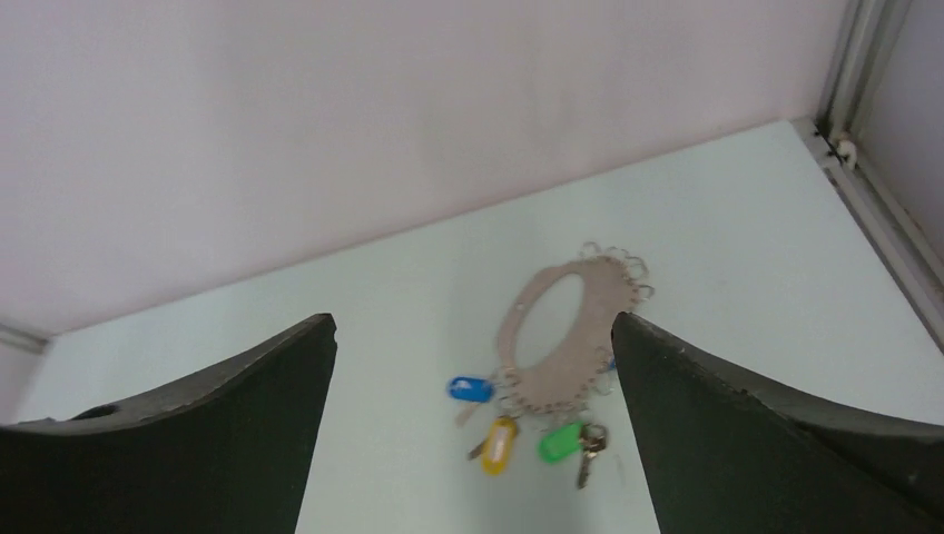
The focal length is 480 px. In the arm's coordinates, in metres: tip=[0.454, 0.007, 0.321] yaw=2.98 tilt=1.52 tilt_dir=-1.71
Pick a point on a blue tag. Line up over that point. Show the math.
Blue tag: at (473, 389)
Spot straight below the gripper: (618, 500)
Error right in the image ≈ -0.119 m
Error up in the image ≈ 0.104 m
Image right, in the arm's axes = (cos(yaw), sin(yaw)) = (cos(2.98), sin(2.98)) = (-0.987, 0.161)
Image up, in the arm's axes = (-sin(yaw), cos(yaw)) = (-0.161, -0.987)
Move = error right × image right + error up × image up = -0.119 × (-0.987, 0.161) + 0.104 × (-0.161, -0.987) = (0.101, -0.122) m
New position = tip + move = (0.454, 0.007) + (0.101, -0.122) = (0.555, -0.115) m
Length of the move = √(0.101² + (-0.122)²) = 0.158 m
Lined up to begin with (within 0.02 m)? 0.158 ≥ 0.02, so no
